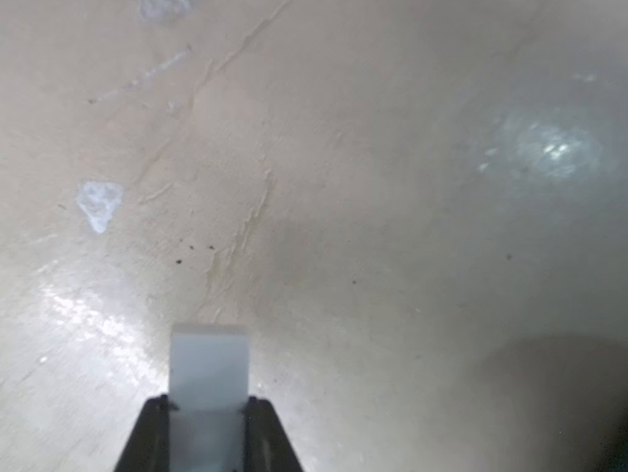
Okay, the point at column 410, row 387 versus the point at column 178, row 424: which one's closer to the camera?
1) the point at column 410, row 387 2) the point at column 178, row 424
2
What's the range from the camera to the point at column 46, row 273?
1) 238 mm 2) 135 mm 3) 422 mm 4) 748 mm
2
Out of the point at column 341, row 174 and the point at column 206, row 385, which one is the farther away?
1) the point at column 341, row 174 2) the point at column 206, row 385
1
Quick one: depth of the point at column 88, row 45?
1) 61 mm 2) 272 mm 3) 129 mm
3
